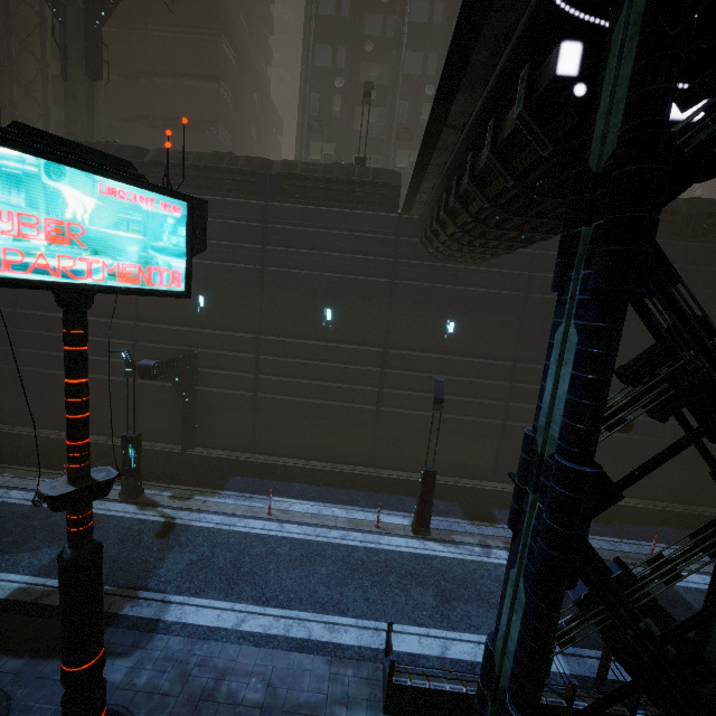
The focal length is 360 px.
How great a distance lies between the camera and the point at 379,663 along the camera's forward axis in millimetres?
8141

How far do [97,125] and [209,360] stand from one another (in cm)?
1537

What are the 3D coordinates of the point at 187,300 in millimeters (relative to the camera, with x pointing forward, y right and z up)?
(16938, -8072, 2726)

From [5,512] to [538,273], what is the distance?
21.9 metres

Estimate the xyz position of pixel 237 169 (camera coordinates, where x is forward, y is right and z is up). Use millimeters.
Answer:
(16109, -5412, 8483)

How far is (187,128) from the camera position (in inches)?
1059

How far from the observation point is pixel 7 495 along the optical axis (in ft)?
41.8

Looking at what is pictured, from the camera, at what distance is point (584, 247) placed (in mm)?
3723

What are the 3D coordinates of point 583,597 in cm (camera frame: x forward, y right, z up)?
(459, 289, -307)

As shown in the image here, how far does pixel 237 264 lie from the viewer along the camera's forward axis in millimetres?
16406

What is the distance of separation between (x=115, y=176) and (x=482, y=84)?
20.4 feet

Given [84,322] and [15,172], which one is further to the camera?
[84,322]

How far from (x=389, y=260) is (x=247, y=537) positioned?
481 inches

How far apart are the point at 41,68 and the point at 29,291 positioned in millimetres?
21022

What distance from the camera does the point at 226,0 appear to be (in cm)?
2786

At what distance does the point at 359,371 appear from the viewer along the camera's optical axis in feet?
55.3

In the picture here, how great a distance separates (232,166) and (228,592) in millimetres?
16559

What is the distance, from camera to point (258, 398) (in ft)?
56.8

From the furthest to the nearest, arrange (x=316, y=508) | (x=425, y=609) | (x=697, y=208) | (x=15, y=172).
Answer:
(x=697, y=208)
(x=316, y=508)
(x=425, y=609)
(x=15, y=172)

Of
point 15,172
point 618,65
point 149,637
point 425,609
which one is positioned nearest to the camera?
point 618,65

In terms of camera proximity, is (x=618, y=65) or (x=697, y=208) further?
(x=697, y=208)

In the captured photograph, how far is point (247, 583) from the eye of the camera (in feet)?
32.8

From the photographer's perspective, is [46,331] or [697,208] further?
[46,331]
